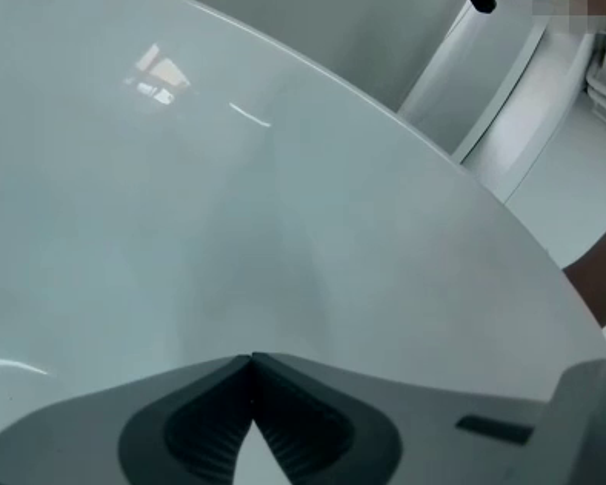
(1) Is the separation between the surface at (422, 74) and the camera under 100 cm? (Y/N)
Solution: Y.
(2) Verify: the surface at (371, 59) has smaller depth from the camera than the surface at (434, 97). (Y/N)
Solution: Y.
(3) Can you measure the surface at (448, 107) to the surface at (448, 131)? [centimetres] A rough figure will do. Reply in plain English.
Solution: I'd say 7 cm.
